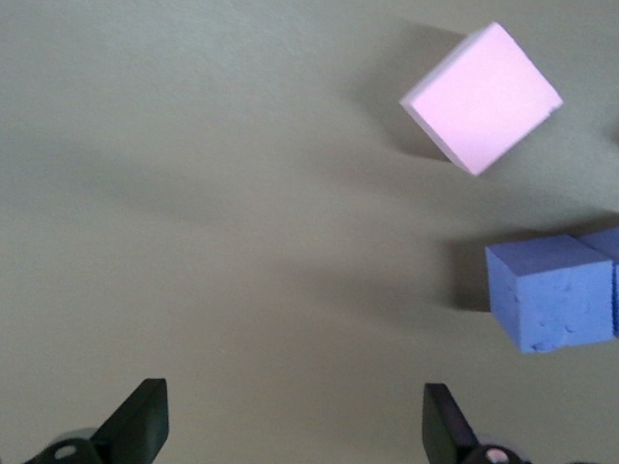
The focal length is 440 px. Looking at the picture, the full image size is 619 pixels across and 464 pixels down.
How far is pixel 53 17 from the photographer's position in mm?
305

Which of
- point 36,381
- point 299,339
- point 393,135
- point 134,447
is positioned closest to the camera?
point 134,447

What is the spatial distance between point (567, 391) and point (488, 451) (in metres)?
0.330

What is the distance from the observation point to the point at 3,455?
0.423 metres

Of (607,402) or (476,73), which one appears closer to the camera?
(476,73)

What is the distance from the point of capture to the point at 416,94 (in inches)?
10.17

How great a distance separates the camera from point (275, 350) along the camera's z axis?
0.371 meters

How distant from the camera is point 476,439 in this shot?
0.381 ft

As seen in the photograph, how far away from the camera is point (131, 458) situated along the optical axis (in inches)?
4.83

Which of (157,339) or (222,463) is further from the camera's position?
(222,463)

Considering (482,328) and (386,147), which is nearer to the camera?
(386,147)

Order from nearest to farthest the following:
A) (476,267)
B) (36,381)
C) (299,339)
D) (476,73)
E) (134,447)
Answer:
(134,447), (476,73), (476,267), (299,339), (36,381)

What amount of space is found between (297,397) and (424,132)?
0.814ft

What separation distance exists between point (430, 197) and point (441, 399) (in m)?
0.214

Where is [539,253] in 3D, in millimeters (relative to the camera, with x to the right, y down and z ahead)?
(163, 15, 301)

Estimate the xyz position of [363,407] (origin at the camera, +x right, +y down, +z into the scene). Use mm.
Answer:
(49, 156, 382)

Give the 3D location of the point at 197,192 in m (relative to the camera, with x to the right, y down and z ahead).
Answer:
(-0.085, -0.030, 0.335)

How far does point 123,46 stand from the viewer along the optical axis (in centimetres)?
30.8

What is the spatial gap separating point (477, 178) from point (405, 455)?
0.261m

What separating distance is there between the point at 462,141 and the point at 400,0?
0.362ft

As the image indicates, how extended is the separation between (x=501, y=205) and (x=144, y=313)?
30.1 centimetres

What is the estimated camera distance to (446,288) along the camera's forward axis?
345mm

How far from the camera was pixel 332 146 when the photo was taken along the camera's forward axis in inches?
12.54
